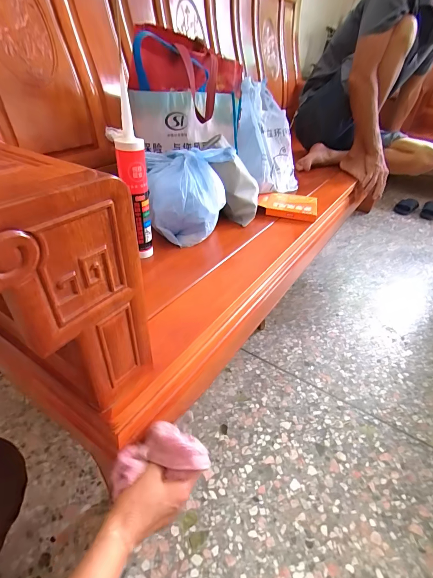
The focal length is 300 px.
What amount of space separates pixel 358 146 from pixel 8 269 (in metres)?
1.409

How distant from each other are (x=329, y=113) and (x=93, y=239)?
4.778ft

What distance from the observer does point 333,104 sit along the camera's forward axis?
132.0cm

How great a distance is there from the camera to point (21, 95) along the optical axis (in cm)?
65.5

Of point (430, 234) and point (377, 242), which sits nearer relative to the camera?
point (377, 242)

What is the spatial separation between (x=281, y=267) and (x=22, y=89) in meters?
0.683

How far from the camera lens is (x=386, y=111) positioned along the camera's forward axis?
63.37 inches

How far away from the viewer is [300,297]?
1.203 meters

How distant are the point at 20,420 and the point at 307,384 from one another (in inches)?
29.28

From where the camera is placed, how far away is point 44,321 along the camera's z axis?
0.236m

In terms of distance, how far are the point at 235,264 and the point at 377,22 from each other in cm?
116.5

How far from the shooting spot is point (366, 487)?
673mm

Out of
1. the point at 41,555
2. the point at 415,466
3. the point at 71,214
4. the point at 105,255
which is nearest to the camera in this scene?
the point at 71,214

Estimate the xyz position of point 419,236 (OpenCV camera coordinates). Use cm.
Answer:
(127.4, -32.6, 190.9)

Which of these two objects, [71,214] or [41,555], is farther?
[41,555]

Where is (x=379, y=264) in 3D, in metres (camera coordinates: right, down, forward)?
(0.812, -0.120, 1.519)

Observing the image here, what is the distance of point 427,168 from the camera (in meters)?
1.310

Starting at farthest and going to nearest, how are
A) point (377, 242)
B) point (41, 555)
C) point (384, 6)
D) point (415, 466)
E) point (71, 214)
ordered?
point (377, 242)
point (384, 6)
point (415, 466)
point (41, 555)
point (71, 214)

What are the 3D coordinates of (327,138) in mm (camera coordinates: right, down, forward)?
(523, -706, 1436)

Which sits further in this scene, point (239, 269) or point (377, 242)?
point (377, 242)

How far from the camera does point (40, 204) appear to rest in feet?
0.673

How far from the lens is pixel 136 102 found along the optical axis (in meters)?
0.754

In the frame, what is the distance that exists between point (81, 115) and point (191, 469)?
35.82 inches
